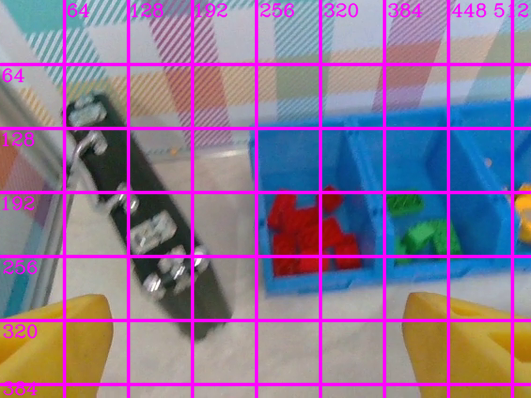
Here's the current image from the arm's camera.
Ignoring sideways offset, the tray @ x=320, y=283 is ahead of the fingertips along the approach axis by 29.3 centimeters.
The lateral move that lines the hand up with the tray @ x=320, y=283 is 8.5 centimeters right.
